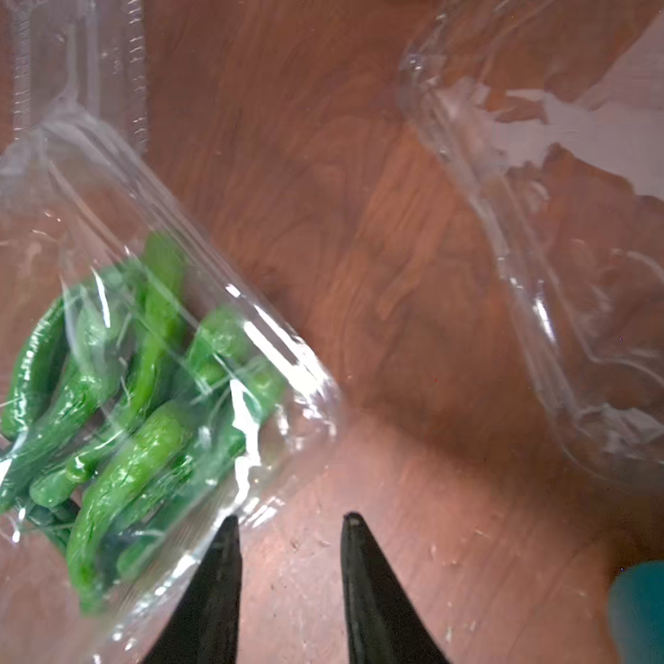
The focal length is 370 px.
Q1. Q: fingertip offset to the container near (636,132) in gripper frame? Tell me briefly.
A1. 11.4 centimetres right, 8.7 centimetres up and 8.1 centimetres forward.

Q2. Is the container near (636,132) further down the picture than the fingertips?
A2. No.

